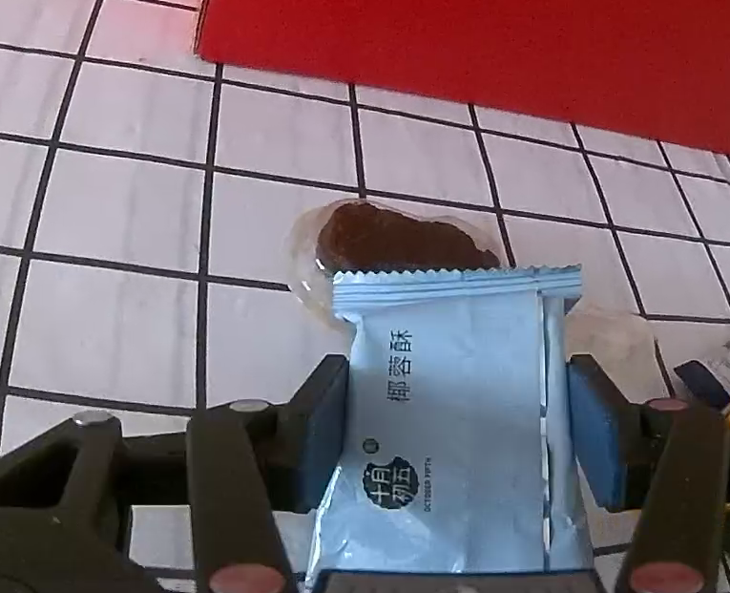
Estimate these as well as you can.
Query: Let me know the depth of the surface at [221, 21].
Result: ~20.6 cm
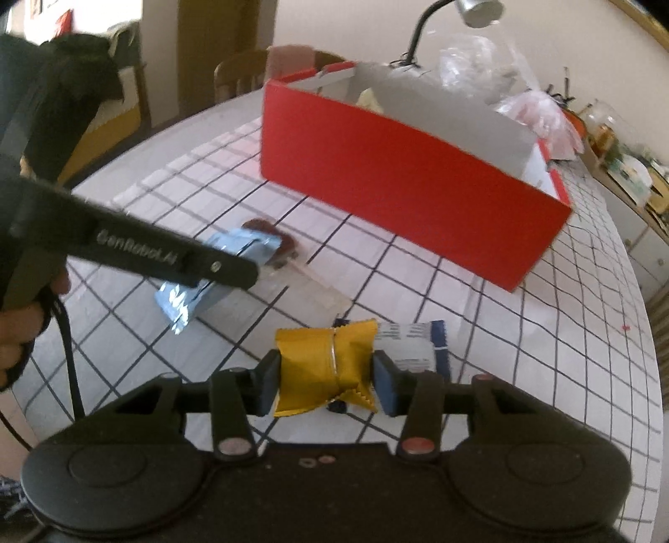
Query: Let me know the depth of the surface at [532, 285].
Result: ~27.0 cm
